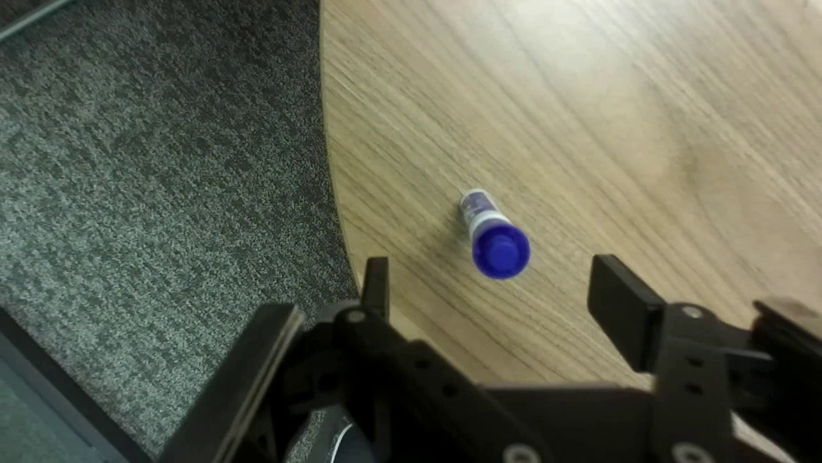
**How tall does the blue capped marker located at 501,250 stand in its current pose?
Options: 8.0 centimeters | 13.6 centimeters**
8.0 centimeters

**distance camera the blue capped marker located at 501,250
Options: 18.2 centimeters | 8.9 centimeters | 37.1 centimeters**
18.2 centimeters

